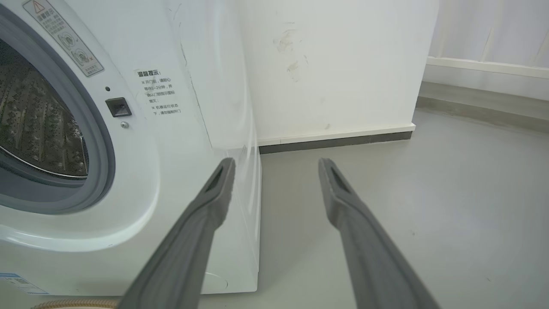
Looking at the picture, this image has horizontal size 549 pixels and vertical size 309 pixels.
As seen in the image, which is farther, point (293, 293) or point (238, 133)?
point (293, 293)

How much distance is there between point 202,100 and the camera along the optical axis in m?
0.241

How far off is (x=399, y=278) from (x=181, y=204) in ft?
1.026

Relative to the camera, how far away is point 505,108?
3.316 feet

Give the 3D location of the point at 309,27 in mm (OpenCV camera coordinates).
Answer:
(126, -435, 733)

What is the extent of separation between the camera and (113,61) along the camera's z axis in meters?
0.202

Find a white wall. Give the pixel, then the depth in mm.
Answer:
(343,64), 799 mm

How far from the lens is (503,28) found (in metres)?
1.046

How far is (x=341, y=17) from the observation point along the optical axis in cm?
71.7

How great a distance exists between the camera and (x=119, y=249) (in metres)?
0.377

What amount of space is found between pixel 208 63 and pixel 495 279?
2.499 ft

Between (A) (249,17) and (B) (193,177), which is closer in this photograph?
(B) (193,177)

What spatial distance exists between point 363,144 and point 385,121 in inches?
5.44

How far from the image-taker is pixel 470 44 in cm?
117.9

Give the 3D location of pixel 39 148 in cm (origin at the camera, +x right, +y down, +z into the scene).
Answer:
(-59.8, -0.8, 51.2)

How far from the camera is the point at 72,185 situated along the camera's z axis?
0.397 m

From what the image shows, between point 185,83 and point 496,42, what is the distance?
1.675 m

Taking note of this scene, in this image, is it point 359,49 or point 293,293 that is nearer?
point 293,293
